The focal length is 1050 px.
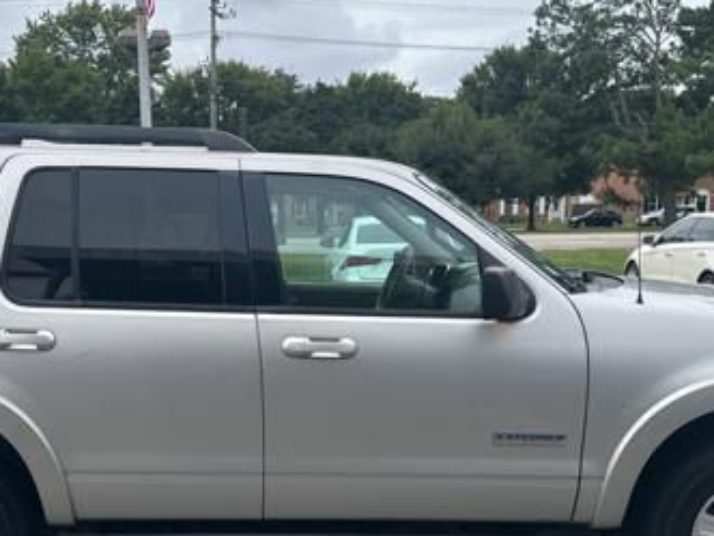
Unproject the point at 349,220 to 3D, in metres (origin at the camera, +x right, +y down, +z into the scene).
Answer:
(-0.04, -0.20, 4.55)

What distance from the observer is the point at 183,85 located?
185ft

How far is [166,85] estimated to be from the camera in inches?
2250

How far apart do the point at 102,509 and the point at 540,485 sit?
1.77 m

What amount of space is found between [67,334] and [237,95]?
6065cm

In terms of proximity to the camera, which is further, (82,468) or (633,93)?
(633,93)

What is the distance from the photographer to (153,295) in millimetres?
4149

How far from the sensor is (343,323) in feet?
13.6

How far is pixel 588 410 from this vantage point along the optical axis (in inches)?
165

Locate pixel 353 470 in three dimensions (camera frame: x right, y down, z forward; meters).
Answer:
(-0.01, 0.80, 4.14)

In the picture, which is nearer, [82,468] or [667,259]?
[82,468]

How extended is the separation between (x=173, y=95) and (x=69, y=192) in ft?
175

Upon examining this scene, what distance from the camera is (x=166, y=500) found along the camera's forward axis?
412 centimetres

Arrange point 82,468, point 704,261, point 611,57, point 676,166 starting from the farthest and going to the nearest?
point 611,57, point 676,166, point 704,261, point 82,468

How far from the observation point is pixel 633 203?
68.5 metres

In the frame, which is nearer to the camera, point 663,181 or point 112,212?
point 112,212

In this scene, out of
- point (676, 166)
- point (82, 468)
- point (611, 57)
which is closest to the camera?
point (82, 468)

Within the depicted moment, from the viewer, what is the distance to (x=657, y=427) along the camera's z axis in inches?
165

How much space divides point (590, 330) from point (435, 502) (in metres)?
0.92

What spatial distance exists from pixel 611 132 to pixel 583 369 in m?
69.9

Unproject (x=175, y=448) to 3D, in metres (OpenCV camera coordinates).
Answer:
(-0.72, 0.72, 4.09)

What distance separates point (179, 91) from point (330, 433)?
177 ft

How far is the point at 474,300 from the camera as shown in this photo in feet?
13.9
